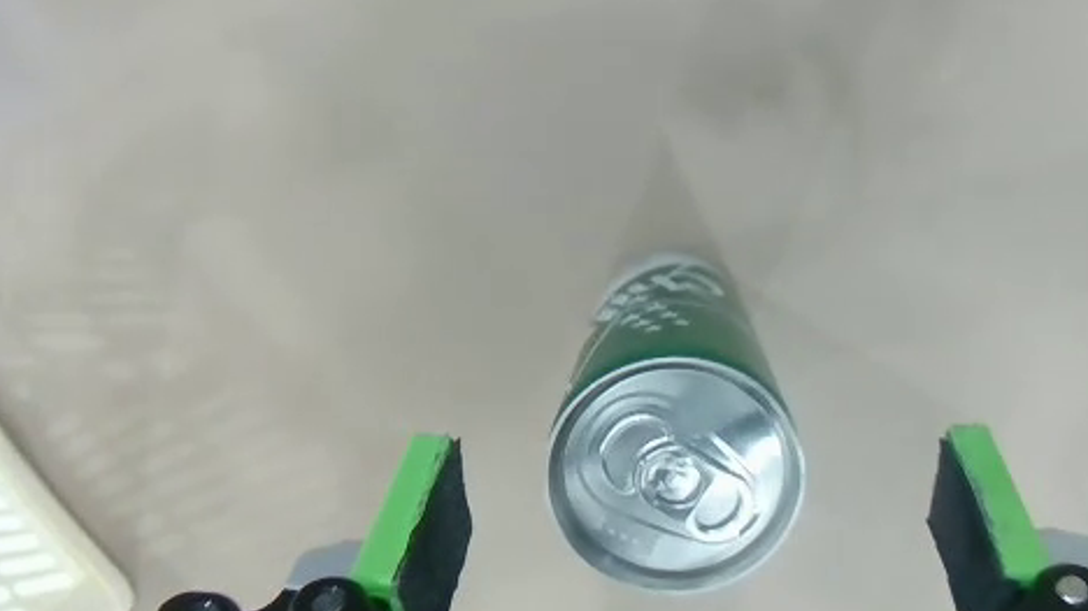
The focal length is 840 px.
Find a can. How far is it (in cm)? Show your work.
Position in the image: (677, 461)
Edge pixels: (549, 480), (776, 383)
Size in the image = sqrt((776 - 549)**2 + (480 - 383)**2) = 247 px
Real size ~ 4.8 cm
Depth = focal length * real size / size in the image = 840 * 4.8 / 247 = 16.3 cm
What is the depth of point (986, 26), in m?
0.276
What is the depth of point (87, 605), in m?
0.282
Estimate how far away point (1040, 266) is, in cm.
28.4
